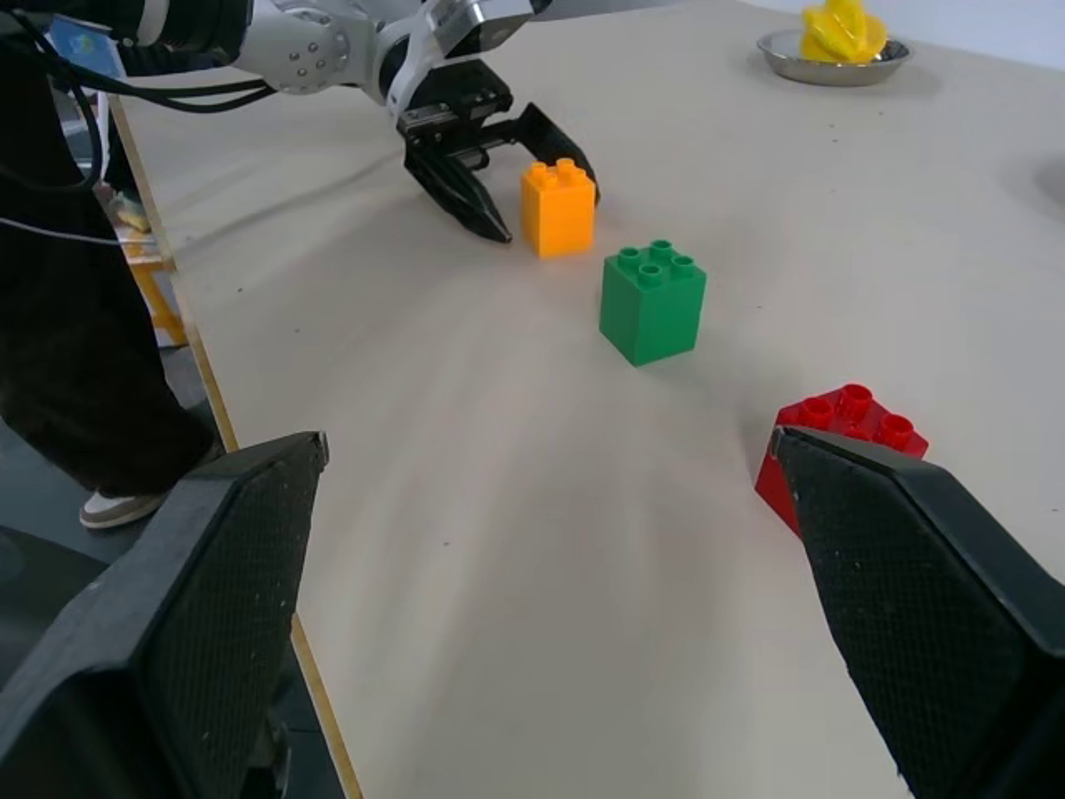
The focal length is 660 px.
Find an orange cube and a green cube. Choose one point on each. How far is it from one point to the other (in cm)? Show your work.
Orange cube: pixel (556, 192), depth ≈ 33.8 cm
Green cube: pixel (653, 287), depth ≈ 26.6 cm
Gap in the image plane ≈ 7.0 cm
Depth gap = 33.8 - 26.6 = 7.2 cm
Straight-line distance = sqrt(gap in the image plane^2 + depth gap^2) = sqrt(7.0^2 + 7.2^2) = 10.0 cm
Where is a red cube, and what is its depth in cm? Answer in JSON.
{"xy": [849, 411], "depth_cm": 20.4}
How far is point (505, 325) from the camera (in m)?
0.311
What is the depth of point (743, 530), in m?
0.217
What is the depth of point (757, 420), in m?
0.257
